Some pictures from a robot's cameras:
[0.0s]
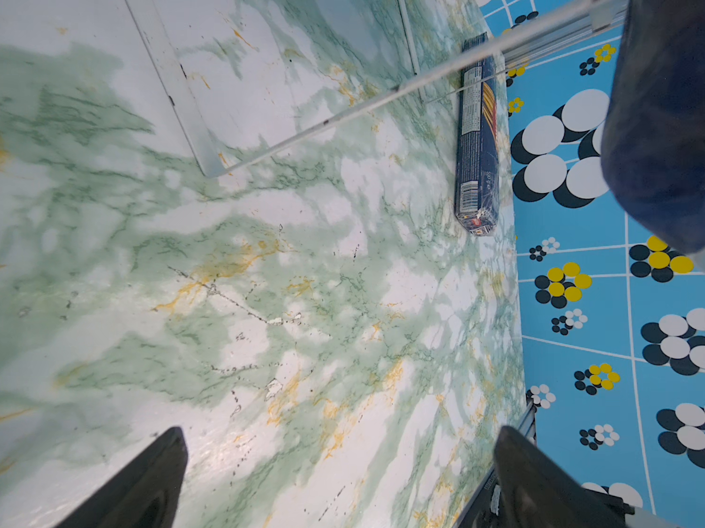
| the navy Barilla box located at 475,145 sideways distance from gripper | 7 inches right |
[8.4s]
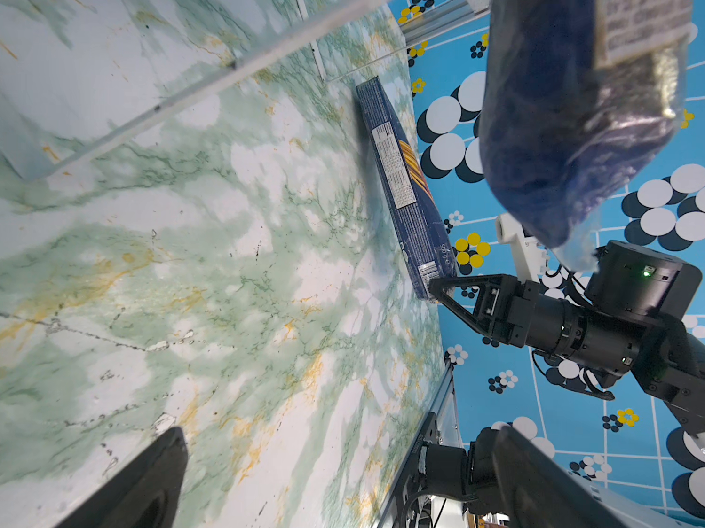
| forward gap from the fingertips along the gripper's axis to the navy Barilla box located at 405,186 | 12 inches |
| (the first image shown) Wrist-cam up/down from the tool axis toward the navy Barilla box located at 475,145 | Up |
